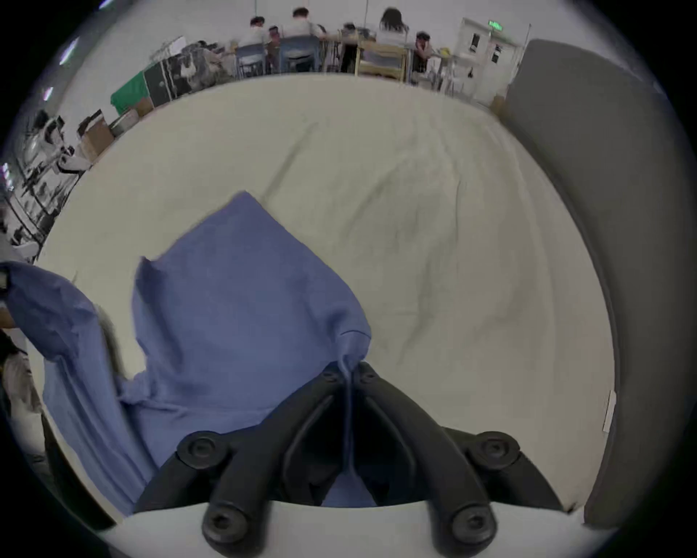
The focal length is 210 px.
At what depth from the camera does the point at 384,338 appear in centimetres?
15.3

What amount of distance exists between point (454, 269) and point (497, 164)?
0.339 meters

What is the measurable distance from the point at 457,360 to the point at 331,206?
7.44 inches

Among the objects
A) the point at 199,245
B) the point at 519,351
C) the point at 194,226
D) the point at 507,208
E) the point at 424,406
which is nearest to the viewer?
the point at 424,406

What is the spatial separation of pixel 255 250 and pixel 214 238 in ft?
0.217

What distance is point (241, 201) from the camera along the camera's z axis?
0.200 meters

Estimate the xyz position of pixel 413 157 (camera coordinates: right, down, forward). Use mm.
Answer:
(99, -185, 270)

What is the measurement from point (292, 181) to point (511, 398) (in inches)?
12.97

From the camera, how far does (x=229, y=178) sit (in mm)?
223

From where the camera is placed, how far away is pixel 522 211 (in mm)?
252

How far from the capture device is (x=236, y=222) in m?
0.202

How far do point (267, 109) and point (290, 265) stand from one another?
0.429 metres

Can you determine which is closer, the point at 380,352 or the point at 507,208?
the point at 380,352

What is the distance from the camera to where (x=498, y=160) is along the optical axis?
0.329 m

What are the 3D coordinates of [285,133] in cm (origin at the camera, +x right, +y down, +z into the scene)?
(-10.5, -24.4, 28.2)

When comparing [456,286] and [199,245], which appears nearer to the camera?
[456,286]

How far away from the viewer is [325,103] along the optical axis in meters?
0.373

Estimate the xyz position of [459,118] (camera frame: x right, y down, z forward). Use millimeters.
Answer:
(335, -486, 442)

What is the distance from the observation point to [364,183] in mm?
229

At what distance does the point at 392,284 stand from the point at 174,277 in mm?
246

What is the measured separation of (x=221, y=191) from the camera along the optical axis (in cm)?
21.1

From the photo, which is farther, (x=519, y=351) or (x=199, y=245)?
(x=199, y=245)

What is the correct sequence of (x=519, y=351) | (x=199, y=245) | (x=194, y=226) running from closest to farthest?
1. (x=519, y=351)
2. (x=194, y=226)
3. (x=199, y=245)
